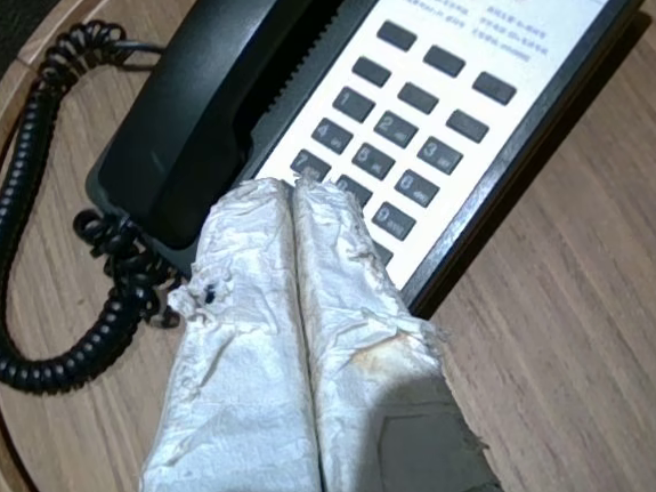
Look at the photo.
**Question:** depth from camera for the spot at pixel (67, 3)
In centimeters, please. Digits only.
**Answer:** 38.2

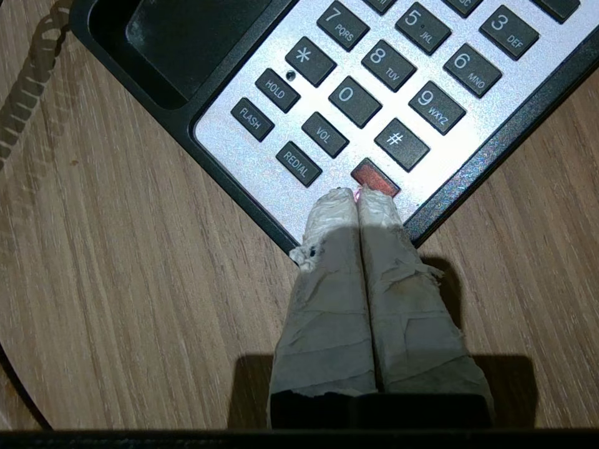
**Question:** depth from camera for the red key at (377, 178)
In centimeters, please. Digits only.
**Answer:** 12.4

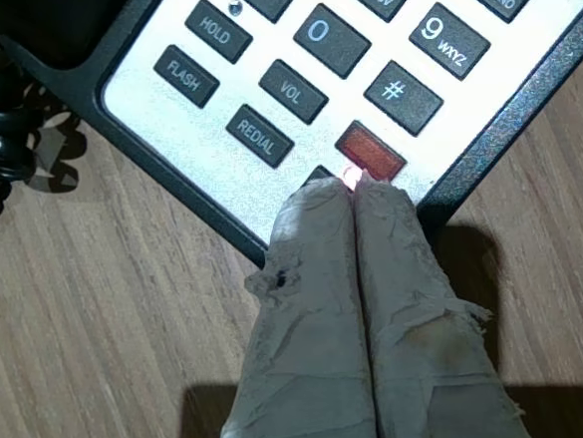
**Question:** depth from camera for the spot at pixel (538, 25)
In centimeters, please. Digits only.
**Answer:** 13.6

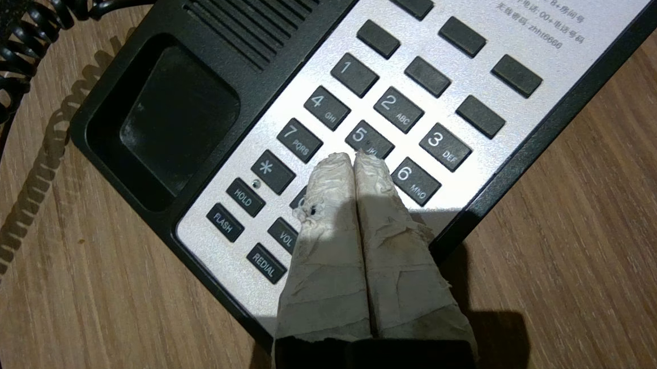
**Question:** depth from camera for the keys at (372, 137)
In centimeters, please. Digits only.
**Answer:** 12.5

